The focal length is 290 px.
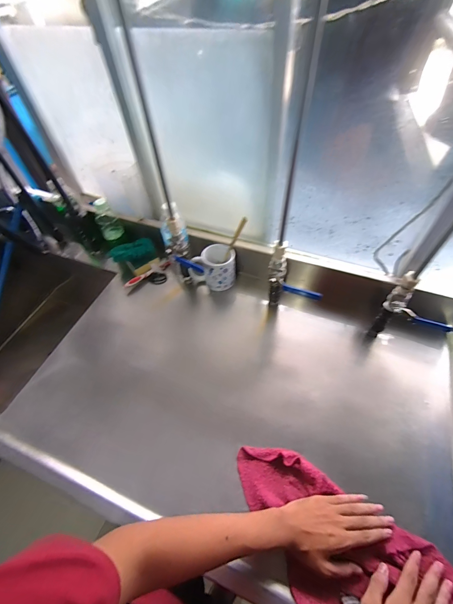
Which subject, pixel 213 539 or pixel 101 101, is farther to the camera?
pixel 101 101

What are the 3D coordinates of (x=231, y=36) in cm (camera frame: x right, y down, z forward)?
(0.9, -47.3, 49.9)

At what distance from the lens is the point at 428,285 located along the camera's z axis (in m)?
0.644

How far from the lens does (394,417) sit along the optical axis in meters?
0.560

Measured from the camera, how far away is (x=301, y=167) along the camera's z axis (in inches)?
23.50

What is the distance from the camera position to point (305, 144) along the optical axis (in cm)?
56.1

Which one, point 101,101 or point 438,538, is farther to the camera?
point 101,101

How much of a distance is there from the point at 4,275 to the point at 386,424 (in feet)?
3.778

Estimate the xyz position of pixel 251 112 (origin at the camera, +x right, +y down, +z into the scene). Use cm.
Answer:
(5.3, -39.2, 58.1)

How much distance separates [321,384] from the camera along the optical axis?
610 millimetres

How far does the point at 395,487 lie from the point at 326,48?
0.760 m

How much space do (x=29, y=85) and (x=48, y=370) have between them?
729mm

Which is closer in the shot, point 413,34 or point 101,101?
point 413,34

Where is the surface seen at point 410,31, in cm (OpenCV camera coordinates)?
(26.5, -38.9, 39.9)

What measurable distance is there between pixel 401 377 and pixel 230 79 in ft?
2.293

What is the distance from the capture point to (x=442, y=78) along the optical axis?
1.368ft

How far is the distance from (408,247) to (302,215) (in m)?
0.246

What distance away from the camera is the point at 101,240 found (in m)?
0.854

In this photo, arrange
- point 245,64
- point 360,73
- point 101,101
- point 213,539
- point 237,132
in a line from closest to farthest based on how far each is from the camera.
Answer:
1. point 213,539
2. point 360,73
3. point 245,64
4. point 237,132
5. point 101,101

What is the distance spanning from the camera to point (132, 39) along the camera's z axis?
1.807 feet

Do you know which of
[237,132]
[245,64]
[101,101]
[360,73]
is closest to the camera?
[360,73]

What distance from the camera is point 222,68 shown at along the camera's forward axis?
543 mm

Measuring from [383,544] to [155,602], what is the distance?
0.341 m
